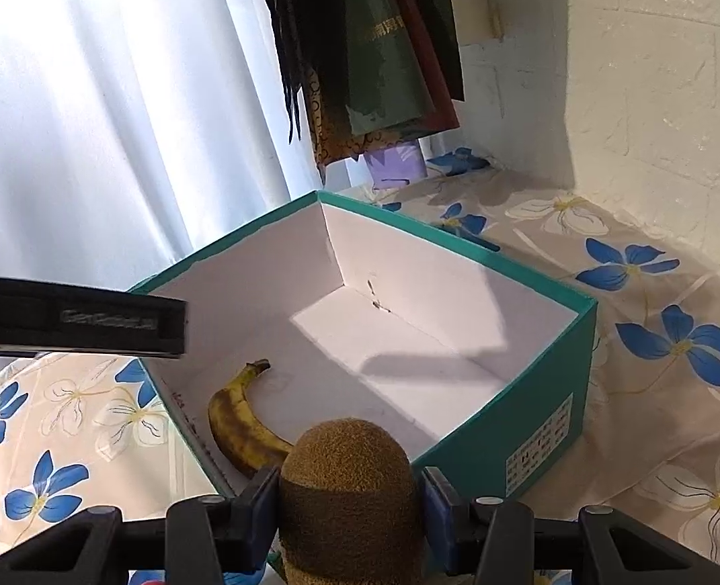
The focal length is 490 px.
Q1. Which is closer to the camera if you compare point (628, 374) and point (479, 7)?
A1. point (628, 374)

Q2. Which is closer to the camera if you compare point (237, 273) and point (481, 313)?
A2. point (481, 313)

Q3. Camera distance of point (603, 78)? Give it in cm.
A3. 43.7

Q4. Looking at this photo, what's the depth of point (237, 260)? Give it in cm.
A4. 43.4

